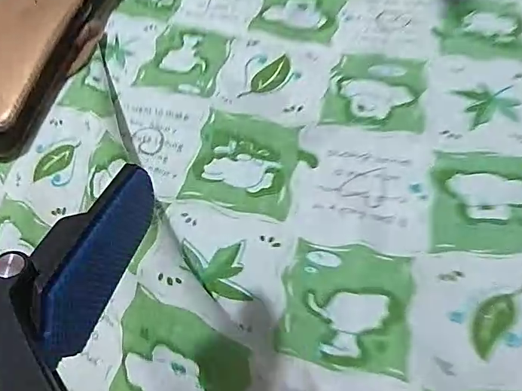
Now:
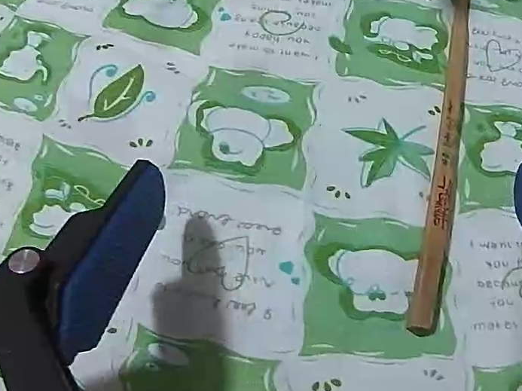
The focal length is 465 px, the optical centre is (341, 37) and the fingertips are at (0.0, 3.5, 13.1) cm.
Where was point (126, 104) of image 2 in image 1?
[277, 82]
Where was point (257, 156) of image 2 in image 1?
[387, 111]
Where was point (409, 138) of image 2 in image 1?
[500, 95]
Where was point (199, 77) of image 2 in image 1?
[334, 61]
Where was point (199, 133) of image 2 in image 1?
[340, 98]
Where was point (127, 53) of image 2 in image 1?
[272, 46]
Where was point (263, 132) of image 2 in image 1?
[389, 95]
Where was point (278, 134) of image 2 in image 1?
[401, 96]
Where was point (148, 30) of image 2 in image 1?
[287, 31]
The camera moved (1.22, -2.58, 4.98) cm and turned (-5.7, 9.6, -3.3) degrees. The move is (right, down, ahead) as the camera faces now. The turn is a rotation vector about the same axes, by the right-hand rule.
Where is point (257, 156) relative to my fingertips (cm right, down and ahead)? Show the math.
In image 1: (387, 111)
Lens distortion: small
Without the rotation = (387, 111) rotated by (5.7, -9.6, 3.3) degrees = (306, 64)
Parallax in y = 64 - 156 = -92 px
Pixels from centre = 64 - 37 = 27 px
Depth = (focal length × move down - pixels from centre × move ahead) / parallax = (465 × (-2.58) - 27 × 4.98) / (-92) = (-1199.7 - 134.46) / (-92) = -1334.16 / (-92) = 14.5 cm
Right of the camera = (x - centre x) × depth / focal length = (257 - 341) × 14.5 / 465 = -2.6 cm
Down from the camera = (y - centre y) × depth / focal length = (156 - 37) × 14.5 / 465 = 3.7 cm
Offset = (right, down, depth) - fingertips = (-2.6, 3.7, 14.5) - (0.0, 3.5, 13.1) = (-2.6, 0.2, 1.4) cm
If I closed now, would that point be between the fingertips? maybe
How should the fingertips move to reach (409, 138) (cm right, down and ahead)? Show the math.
In image 1: (500, 95)
Lens distortion: small
Without the rotation = (500, 95) rotated by (5.7, -9.6, 3.3) degrees = (414, 53)
Parallax in y = 53 - 138 = -85 px
Pixels from centre = 53 - 37 = 16 px
Depth = (focal length × move down - pixels from centre × move ahead) / parallax = (465 × (-2.58) - 16 × 4.98) / (-85) = (-1199.7 - 79.68) / (-85) = -1279.38 / (-85) = 15.1 cm
Right of the camera ≈ 2.3 cm
Down from the camera ≈ 3.4 cm
Offset = (right, down, depth) - fingertips = (2.3, 3.4, 15.1) - (0.0, 3.5, 13.1) = (2.3, -0.1, 2.0) cm
If I closed now, would that point be between the fingertips? no
